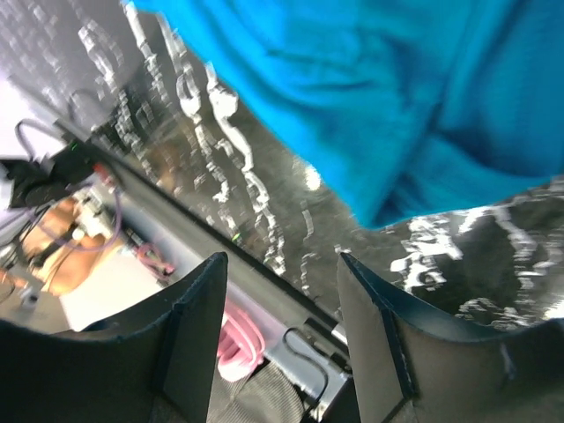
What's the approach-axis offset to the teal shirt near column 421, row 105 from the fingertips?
Estimated 15 mm.
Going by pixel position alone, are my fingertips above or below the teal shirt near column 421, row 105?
The fingertips appear below the teal shirt near column 421, row 105 in the picture.
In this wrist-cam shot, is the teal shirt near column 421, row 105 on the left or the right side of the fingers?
I'm going with right.
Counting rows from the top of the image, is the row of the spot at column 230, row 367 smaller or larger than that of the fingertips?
The row number is larger for the spot at column 230, row 367.
